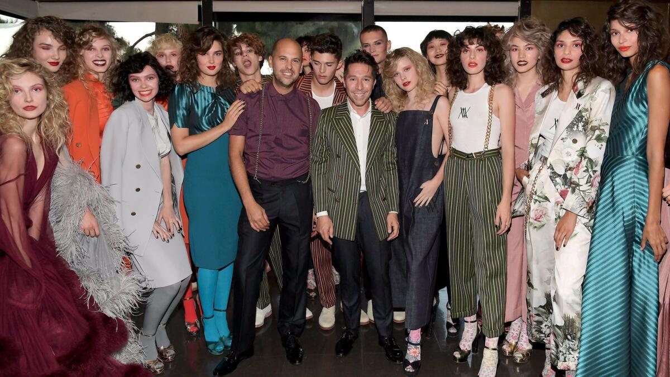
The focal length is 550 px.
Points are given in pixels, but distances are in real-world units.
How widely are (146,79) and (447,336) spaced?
244cm

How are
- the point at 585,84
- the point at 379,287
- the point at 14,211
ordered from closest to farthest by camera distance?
the point at 14,211 < the point at 585,84 < the point at 379,287

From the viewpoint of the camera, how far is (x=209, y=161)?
10.5 feet

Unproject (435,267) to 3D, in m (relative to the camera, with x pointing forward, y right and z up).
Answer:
(3.22, 0.59, -0.47)

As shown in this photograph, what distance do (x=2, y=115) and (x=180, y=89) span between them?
0.99 metres

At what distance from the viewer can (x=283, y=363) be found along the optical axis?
3211 mm

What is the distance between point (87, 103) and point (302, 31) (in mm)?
4310

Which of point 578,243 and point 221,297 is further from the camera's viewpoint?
point 221,297

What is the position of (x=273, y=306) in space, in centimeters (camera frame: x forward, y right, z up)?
(421, -47, -91)

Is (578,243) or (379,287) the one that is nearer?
(578,243)

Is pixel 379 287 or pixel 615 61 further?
pixel 379 287

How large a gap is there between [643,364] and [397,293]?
140 cm

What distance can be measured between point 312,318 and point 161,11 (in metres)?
4.67

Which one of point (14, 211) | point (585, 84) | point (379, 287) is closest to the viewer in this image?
point (14, 211)

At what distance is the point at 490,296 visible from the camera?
2922 mm

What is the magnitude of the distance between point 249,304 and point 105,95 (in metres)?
1.52

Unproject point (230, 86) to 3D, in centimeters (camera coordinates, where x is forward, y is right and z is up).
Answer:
(329, -63, 61)

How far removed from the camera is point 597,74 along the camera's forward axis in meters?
2.66

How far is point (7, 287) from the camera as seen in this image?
7.29 feet

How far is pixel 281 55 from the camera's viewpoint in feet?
9.71

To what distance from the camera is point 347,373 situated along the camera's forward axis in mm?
3090

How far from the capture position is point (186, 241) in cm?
363

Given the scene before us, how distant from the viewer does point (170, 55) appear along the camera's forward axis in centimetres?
392
